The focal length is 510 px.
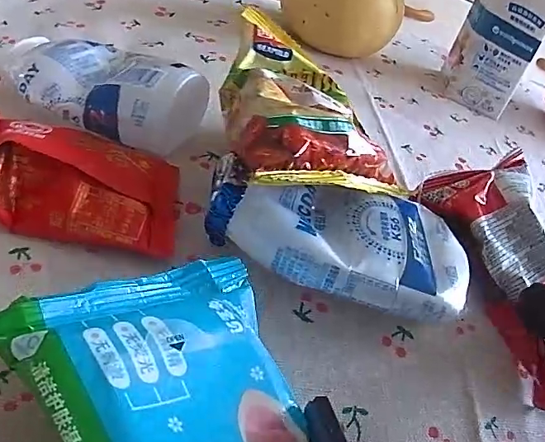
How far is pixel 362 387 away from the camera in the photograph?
0.15 metres

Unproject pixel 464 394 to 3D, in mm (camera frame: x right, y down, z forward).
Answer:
(67, 57, 158)

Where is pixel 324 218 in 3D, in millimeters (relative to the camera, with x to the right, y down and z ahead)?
(16, -1, 158)

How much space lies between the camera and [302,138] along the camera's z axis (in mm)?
154

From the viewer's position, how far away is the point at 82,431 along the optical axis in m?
0.09

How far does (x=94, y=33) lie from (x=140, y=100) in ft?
0.40

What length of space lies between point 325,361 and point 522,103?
320 mm

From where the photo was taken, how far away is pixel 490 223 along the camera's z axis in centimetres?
19.2

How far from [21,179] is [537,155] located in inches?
12.16

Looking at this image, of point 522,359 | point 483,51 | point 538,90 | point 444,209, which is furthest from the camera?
point 538,90

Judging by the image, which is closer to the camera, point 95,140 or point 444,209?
point 95,140

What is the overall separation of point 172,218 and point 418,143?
0.507 ft

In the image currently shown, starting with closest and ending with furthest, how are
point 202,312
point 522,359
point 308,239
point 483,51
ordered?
point 202,312, point 308,239, point 522,359, point 483,51

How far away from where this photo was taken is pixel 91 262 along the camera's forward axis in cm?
15.4

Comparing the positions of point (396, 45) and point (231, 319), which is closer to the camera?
point (231, 319)

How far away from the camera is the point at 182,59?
262mm

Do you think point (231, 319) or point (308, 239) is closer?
point (231, 319)

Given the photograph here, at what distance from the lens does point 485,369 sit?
6.61 inches

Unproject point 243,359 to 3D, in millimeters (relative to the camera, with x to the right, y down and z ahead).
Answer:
(-7, 33, 117)

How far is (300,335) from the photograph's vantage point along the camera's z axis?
15.7 centimetres

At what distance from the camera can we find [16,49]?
0.650 feet

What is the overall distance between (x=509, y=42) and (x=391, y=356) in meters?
0.24
